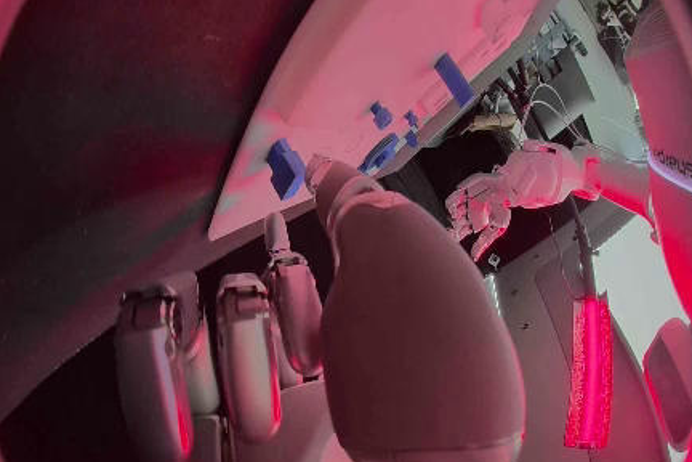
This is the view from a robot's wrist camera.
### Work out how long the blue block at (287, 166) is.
1.0 in

